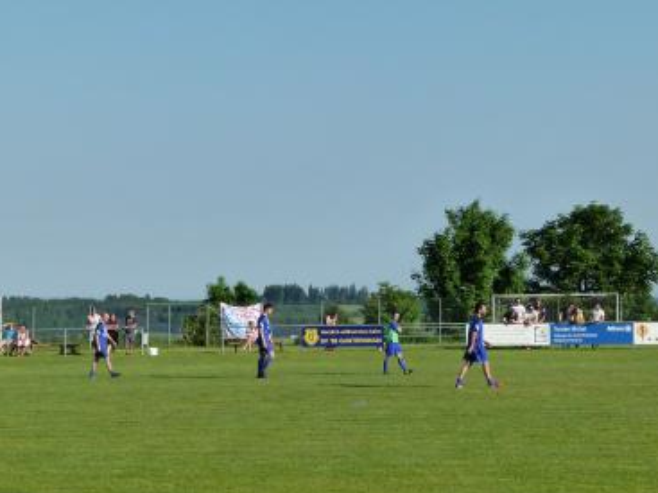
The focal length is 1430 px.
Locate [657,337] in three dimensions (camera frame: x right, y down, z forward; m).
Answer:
(14.68, 4.09, 63.74)

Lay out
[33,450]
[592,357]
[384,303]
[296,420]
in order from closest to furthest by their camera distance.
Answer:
[33,450], [296,420], [592,357], [384,303]

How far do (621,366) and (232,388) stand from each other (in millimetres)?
15401

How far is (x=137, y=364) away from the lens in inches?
1943

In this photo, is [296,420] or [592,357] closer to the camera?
[296,420]

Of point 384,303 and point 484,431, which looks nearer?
point 484,431

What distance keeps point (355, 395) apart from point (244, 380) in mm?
7274

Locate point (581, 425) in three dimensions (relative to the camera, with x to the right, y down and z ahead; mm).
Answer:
(3735, 2650, 21045)

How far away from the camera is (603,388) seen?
31176 millimetres

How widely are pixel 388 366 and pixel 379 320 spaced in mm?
30758

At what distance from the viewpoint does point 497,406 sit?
1006 inches

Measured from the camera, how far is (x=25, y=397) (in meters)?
30.1

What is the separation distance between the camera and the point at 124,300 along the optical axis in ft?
245

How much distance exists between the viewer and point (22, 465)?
16.6 metres

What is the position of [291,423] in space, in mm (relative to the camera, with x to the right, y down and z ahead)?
(-576, 2719, 21824)

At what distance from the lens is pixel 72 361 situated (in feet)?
175

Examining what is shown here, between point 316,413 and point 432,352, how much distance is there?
36.9 metres

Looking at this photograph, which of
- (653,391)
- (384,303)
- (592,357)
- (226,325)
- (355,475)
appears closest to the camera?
(355,475)

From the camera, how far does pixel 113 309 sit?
246ft

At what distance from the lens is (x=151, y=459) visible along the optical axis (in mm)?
17080

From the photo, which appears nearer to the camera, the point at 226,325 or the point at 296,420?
the point at 296,420

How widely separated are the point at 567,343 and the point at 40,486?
50084 mm

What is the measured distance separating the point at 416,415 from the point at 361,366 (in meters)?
21.6
